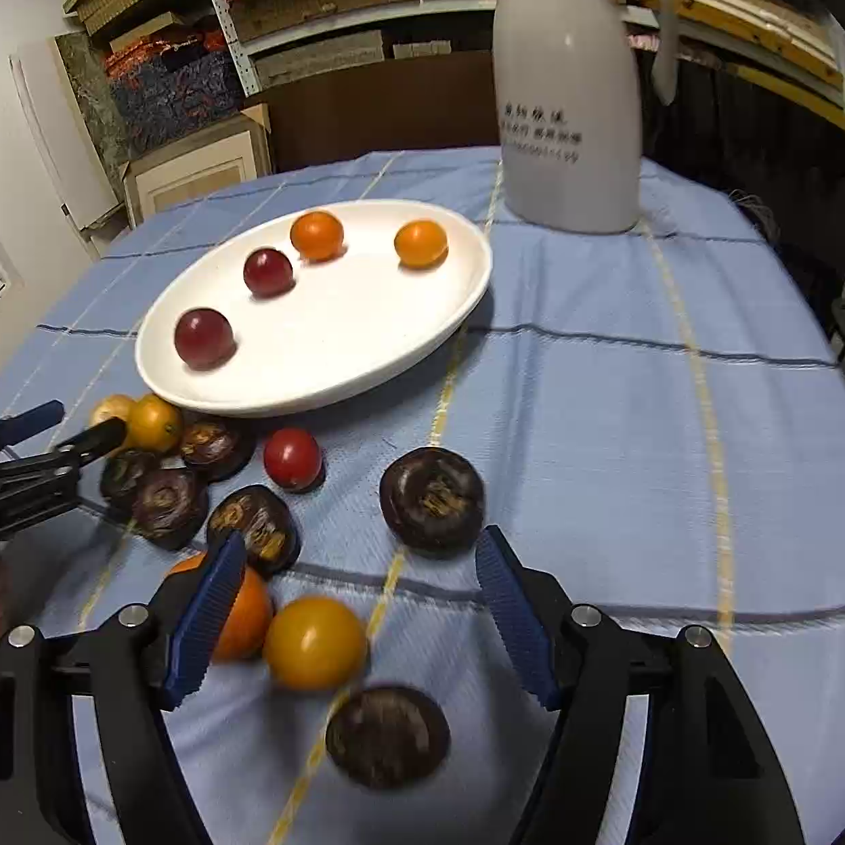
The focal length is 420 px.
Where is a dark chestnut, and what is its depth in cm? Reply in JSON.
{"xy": [428, 491], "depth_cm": 15.9}
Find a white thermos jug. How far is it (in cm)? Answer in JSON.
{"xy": [568, 97], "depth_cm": 21.5}
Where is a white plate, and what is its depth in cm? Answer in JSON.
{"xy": [357, 320], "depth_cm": 26.9}
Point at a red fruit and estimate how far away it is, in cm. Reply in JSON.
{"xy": [203, 332], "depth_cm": 24.8}
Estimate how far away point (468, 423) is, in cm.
20.6
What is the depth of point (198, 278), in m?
0.329
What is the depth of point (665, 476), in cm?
15.9
